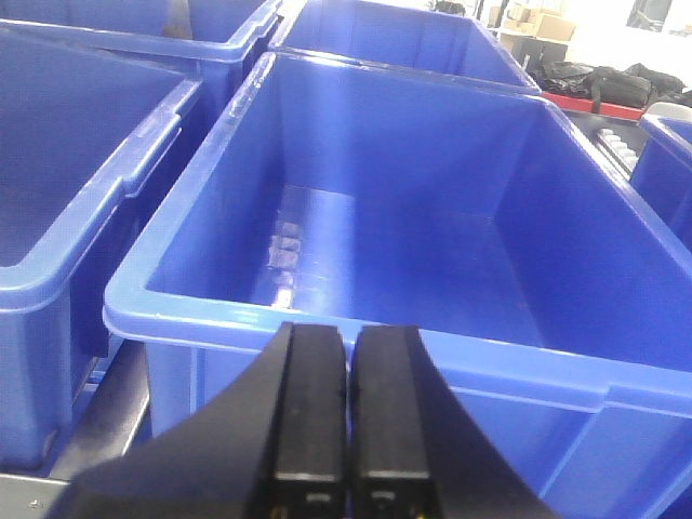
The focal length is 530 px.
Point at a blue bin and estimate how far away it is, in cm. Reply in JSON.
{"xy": [366, 32], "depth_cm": 103.4}
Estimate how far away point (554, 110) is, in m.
0.61
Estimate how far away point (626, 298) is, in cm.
40.7
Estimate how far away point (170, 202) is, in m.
0.32
